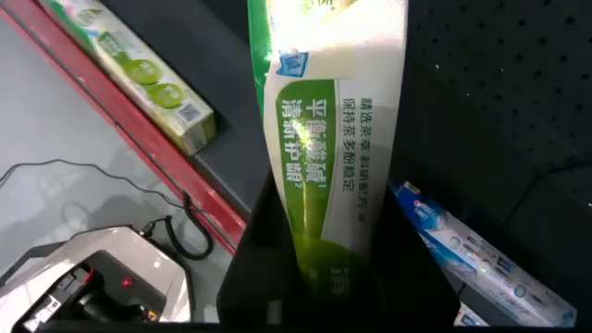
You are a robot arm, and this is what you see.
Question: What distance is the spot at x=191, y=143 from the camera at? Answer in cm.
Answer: That's 29.3 cm.

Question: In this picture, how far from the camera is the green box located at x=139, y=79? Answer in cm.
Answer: Its depth is about 27.6 cm.

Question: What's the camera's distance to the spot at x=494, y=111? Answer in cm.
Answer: Somewhere near 37.1 cm.

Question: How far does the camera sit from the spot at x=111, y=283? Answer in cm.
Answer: I'd estimate 90.5 cm.

